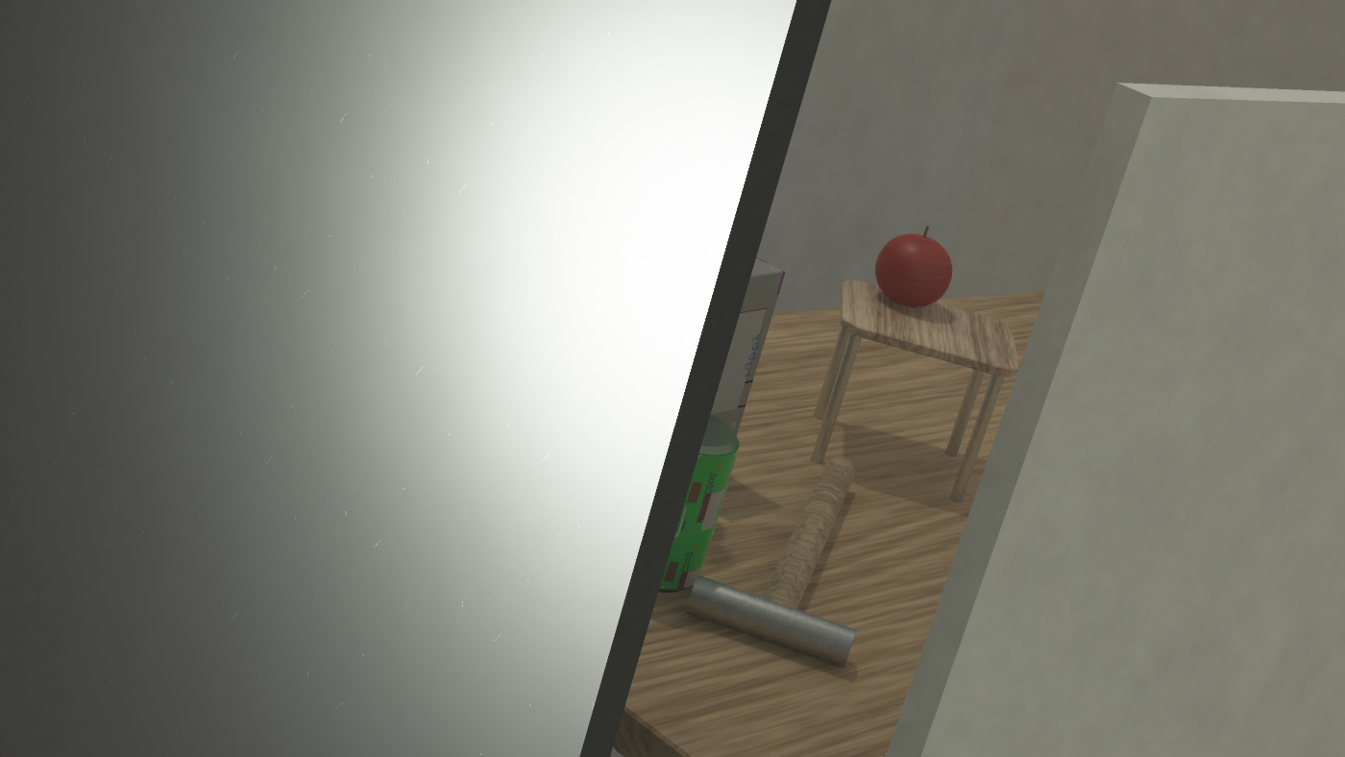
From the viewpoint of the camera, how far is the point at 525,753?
3.087 feet

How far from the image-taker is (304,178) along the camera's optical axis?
40.02 inches

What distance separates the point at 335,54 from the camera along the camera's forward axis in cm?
99.3

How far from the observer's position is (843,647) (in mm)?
1411

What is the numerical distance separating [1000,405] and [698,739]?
0.80 m

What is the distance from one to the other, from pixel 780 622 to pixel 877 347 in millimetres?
695

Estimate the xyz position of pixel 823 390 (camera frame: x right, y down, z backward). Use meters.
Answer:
(0.128, 0.010, -1.839)

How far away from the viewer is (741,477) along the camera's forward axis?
1681mm

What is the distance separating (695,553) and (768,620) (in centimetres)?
7.2

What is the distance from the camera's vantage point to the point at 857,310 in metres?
1.74

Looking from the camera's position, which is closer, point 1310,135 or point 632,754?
point 1310,135

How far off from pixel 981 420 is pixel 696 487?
0.38m

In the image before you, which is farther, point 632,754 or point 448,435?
point 632,754

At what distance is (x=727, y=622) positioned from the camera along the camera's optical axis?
4.671ft

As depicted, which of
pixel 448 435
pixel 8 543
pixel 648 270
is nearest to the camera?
pixel 648 270

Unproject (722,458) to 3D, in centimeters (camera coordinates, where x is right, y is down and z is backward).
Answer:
(3.3, 5.3, -142.9)

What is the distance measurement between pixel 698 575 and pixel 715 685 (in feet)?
0.33

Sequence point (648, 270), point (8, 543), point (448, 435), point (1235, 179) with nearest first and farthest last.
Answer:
point (648, 270) → point (448, 435) → point (1235, 179) → point (8, 543)

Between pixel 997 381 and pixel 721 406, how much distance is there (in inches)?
9.32

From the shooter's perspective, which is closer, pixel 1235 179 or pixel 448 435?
pixel 448 435

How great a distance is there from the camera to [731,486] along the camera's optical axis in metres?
1.66

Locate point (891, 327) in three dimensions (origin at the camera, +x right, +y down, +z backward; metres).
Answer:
(0.174, -0.041, -1.725)

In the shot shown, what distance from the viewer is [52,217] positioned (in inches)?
46.10
